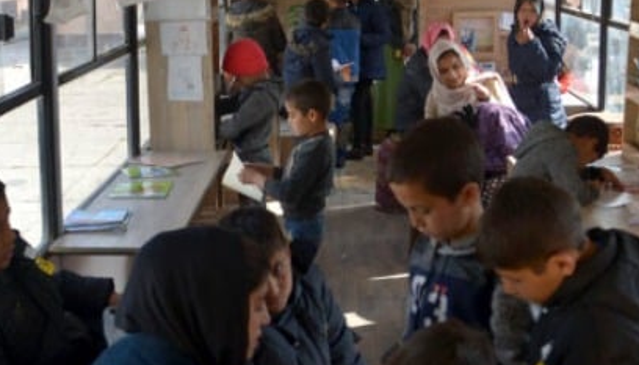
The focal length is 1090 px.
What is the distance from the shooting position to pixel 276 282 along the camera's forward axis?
93.6 inches

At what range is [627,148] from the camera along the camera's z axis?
6110 millimetres

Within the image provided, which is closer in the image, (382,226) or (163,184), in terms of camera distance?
(163,184)

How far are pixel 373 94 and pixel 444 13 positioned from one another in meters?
0.95

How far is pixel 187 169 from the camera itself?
5584mm

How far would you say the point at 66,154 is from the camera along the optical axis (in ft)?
19.4

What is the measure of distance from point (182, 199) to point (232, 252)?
3056mm

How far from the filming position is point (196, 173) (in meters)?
5.50

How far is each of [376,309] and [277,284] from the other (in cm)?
317

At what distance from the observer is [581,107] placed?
7.94 metres

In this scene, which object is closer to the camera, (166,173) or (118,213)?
(118,213)

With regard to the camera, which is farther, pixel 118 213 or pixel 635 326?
pixel 118 213

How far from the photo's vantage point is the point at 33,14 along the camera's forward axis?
4.17 meters

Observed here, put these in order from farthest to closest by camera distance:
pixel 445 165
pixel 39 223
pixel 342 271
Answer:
1. pixel 342 271
2. pixel 39 223
3. pixel 445 165

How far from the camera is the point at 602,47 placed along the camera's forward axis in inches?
300

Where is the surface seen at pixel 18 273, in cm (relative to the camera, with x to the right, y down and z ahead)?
(-71, 21, 256)

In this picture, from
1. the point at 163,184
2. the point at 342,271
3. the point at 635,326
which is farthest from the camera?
the point at 342,271

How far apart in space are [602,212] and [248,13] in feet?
14.9

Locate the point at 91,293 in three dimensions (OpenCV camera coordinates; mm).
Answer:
(-627, 306, 2972)

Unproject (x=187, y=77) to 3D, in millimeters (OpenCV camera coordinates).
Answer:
(-730, -578, 6003)

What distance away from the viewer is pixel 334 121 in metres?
8.93

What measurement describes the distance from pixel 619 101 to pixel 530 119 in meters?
0.71

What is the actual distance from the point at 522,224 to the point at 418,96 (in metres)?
4.97
